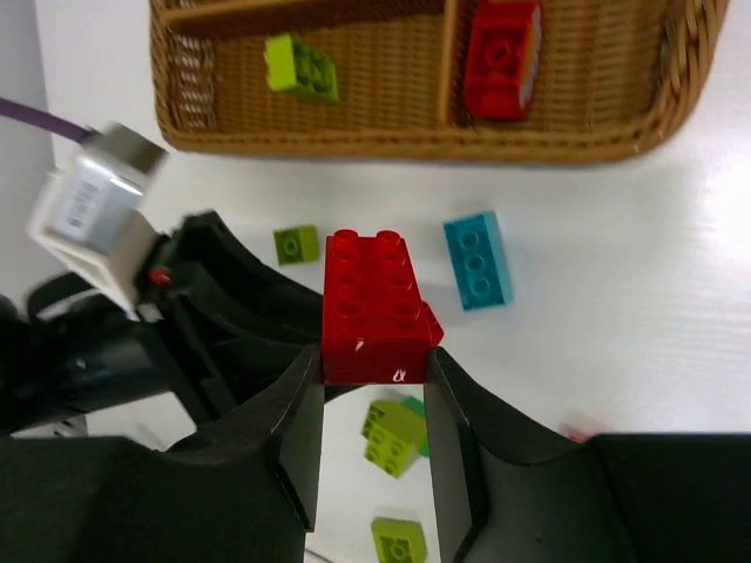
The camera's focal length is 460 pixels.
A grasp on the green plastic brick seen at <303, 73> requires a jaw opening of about 3.7 cm.
